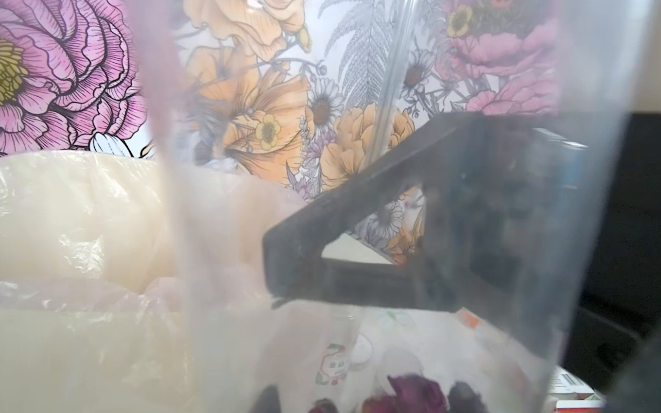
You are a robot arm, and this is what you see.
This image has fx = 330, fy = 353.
[request] What's the extra depth of the point at (31, 40) beyond the point at (43, 395)? (in millimetres) Answer in a sentence.
[reply] The front-to-back separation from the point at (43, 395) back to the point at (31, 40) is 270 mm.
[request] am i right that the point at (76, 167) is further from camera than the point at (47, 89)
Yes or no?
[reply] No.
[request] Need to know if the point at (28, 170) is further from the camera than the point at (72, 404). Yes or no?
[reply] Yes.
[request] The point at (80, 46) is how far from the camera? (in millimetres) Answer in a sentence.
[reply] The camera sees the point at (80, 46) at a depth of 454 mm.
